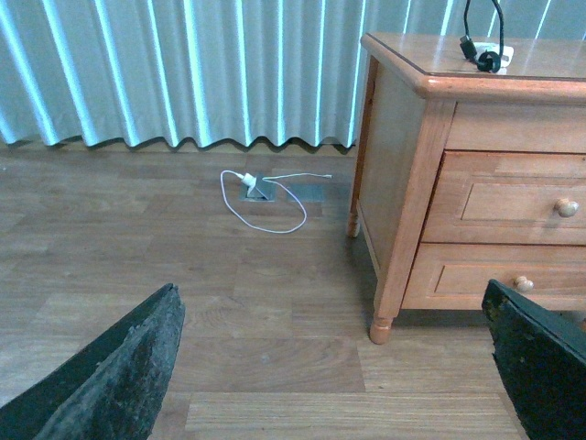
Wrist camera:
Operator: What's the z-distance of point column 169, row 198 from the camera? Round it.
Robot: I'd estimate 117 centimetres.
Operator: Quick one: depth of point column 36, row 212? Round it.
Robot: Its depth is about 107 centimetres.
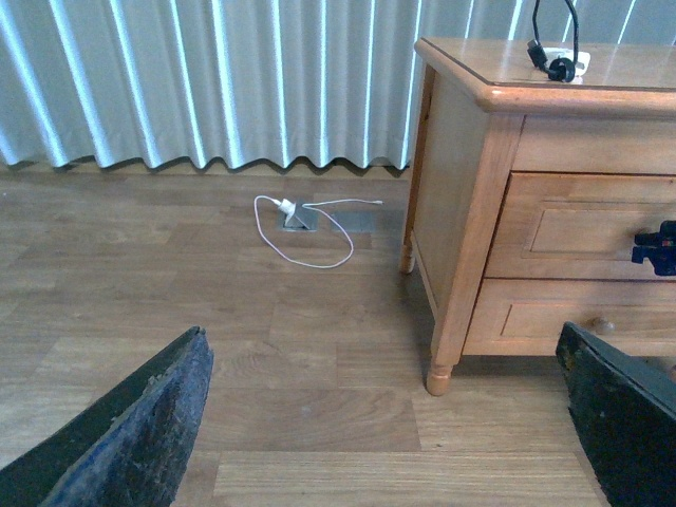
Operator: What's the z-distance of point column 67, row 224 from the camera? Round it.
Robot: I'd estimate 115 centimetres.
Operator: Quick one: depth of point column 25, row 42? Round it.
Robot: Its depth is about 119 centimetres.
